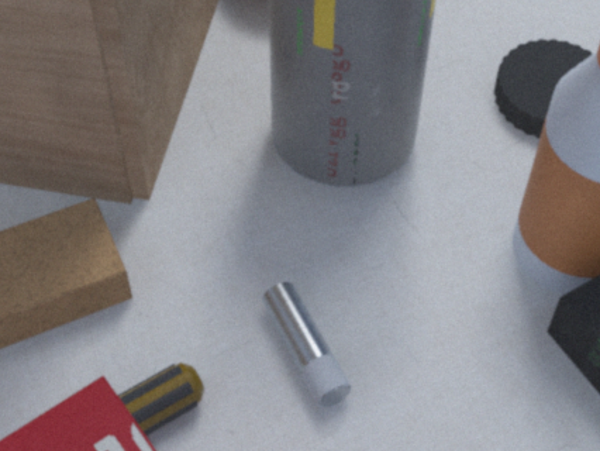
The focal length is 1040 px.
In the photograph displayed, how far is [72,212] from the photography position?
16.64 inches

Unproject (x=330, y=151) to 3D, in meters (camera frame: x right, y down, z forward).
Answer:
(0.013, -0.031, 0.433)

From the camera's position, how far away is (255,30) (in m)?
0.514

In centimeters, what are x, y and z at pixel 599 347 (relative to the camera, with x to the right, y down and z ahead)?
(11.0, 4.4, 38.5)

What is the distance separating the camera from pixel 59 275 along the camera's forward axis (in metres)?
0.405

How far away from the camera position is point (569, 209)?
384mm

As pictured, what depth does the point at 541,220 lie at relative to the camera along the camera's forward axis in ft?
1.321

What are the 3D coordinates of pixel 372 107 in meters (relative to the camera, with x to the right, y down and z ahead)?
(0.029, -0.047, 0.411)

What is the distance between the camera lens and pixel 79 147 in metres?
0.424

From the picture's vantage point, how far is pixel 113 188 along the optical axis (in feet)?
1.455

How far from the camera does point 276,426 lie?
0.393 m

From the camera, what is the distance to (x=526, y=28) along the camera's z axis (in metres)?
0.515
